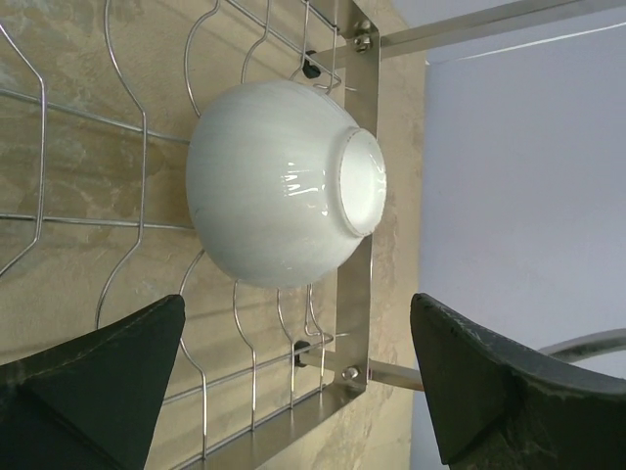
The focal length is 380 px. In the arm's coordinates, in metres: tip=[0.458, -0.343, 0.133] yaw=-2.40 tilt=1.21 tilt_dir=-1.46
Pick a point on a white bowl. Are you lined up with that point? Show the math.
White bowl: at (288, 180)
Where the gripper would land if it went straight down: (127, 285)
Error right in the image ≈ 0.006 m
Error up in the image ≈ 0.050 m
Image right, in the arm's axes = (cos(yaw), sin(yaw)) = (cos(-2.40), sin(-2.40)) = (-0.737, -0.675)
Image up, in the arm's axes = (-sin(yaw), cos(yaw)) = (0.675, -0.737)
Move = error right × image right + error up × image up = 0.006 × (-0.737, -0.675) + 0.050 × (0.675, -0.737) = (0.029, -0.041) m
Target = tip + move = (0.458, -0.343) + (0.029, -0.041) = (0.487, -0.384) m
Distance to move = √(0.029² + (-0.041)²) = 0.050 m
Lined up (within 0.02 m)? 0.050 ≥ 0.02, so no
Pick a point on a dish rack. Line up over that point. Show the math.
Dish rack: at (245, 449)
Where the gripper would land if it went straight down: (127, 285)
Error right in the image ≈ 0.034 m
Error up in the image ≈ -0.089 m
Image right, in the arm's axes = (cos(yaw), sin(yaw)) = (cos(-2.40), sin(-2.40)) = (-0.737, -0.675)
Image up, in the arm's axes = (-sin(yaw), cos(yaw)) = (0.675, -0.737)
Move = error right × image right + error up × image up = 0.034 × (-0.737, -0.675) + (-0.089) × (0.675, -0.737) = (-0.085, 0.043) m
Target = tip + move = (0.458, -0.343) + (-0.085, 0.043) = (0.373, -0.300) m
Distance to move = √((-0.085)² + 0.043²) = 0.095 m
Lined up before moving (within 0.02 m)? 0.095 ≥ 0.02, so no
